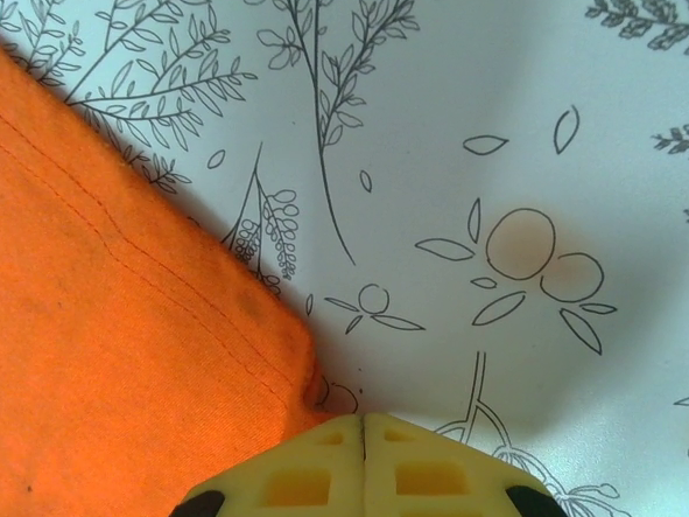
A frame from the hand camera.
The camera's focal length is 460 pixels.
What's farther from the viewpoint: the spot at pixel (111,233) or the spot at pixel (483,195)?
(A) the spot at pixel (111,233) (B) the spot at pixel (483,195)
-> (A)
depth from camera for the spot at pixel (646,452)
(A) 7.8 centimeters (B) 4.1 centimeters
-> (A)
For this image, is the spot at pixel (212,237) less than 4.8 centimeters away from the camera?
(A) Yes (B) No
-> (B)
